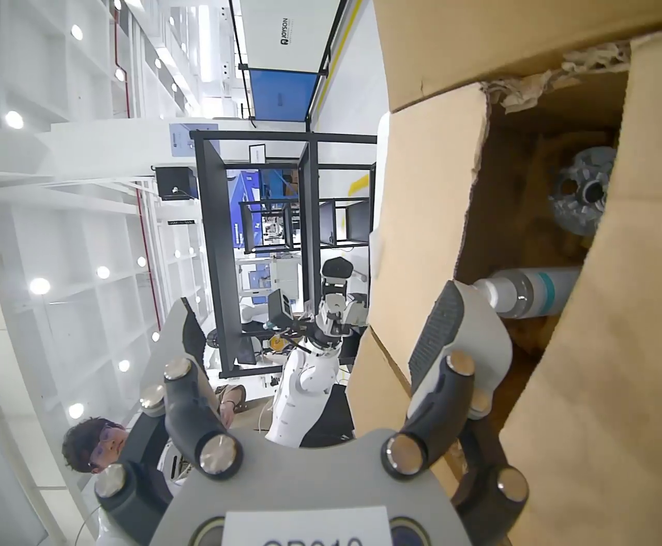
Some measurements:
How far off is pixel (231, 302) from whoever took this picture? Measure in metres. 0.90 m.
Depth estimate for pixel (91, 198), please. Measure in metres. 3.51 m.
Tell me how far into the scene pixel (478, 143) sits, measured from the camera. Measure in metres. 0.13 m, roughly.
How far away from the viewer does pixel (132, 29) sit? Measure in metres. The camera is 3.65 m from pixel (132, 29).
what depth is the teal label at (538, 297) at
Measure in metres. About 0.17 m.
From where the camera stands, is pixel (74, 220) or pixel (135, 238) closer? Pixel (74, 220) is nearer.
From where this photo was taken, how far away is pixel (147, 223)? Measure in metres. 4.53 m, roughly.
